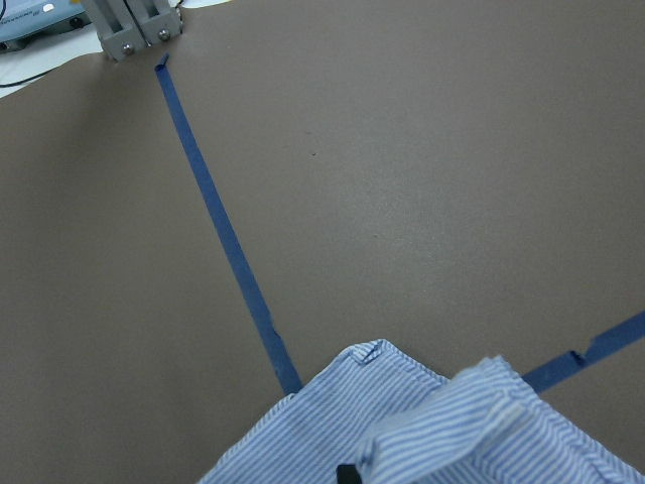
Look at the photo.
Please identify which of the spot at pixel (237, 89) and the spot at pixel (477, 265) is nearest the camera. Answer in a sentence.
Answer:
Between the spot at pixel (237, 89) and the spot at pixel (477, 265), the one that comes first in depth is the spot at pixel (477, 265).
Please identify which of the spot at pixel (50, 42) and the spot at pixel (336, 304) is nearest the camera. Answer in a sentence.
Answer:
Between the spot at pixel (50, 42) and the spot at pixel (336, 304), the one that comes first in depth is the spot at pixel (336, 304).
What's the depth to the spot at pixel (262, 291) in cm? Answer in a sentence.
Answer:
The spot at pixel (262, 291) appears at a camera distance of 26.5 centimeters.
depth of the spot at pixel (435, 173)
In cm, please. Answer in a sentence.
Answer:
Measured from the camera, the spot at pixel (435, 173) is 28.8 centimeters away.
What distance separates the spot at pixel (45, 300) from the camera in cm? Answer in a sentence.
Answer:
The spot at pixel (45, 300) is at a depth of 28.6 centimeters.
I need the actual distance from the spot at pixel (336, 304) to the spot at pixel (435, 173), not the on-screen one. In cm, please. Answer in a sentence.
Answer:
The distance of the spot at pixel (336, 304) from the spot at pixel (435, 173) is about 10.4 centimeters.
